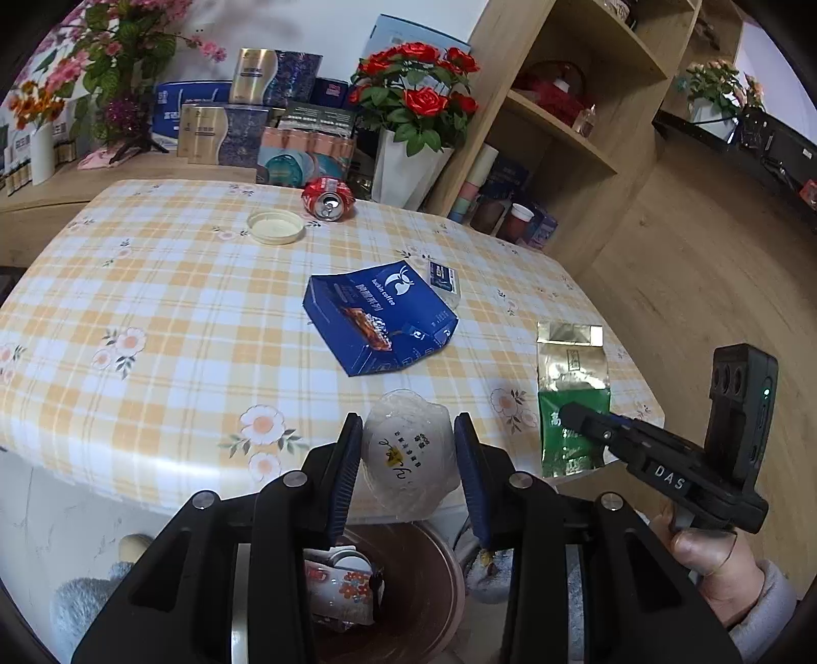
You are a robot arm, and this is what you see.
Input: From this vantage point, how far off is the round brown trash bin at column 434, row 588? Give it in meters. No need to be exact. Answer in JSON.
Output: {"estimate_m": 0.35}
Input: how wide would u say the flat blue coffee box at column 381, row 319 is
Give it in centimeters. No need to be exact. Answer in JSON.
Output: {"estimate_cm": 16}
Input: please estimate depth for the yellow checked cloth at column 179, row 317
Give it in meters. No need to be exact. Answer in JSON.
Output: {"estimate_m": 0.27}
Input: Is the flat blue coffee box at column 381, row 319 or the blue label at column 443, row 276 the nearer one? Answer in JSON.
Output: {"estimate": "flat blue coffee box"}
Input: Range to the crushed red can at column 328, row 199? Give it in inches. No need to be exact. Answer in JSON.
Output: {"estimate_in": 19}
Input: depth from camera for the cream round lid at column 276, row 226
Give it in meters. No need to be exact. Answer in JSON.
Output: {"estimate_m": 0.44}
